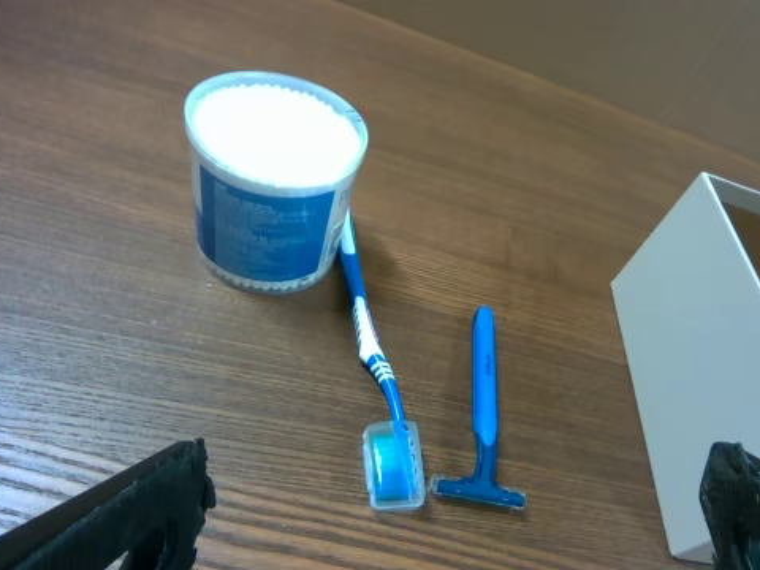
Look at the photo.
Question: Turning the picture a quarter turn counterclockwise, is the blue razor near 477,488 then below or above the white-lidded blue jar near 276,152?
Answer: Above.

Question: From the camera's view, which of right or left makes the statement 'the blue toothbrush near 391,452 lies to the ___ of the white-lidded blue jar near 276,152' true?
Answer: Right.

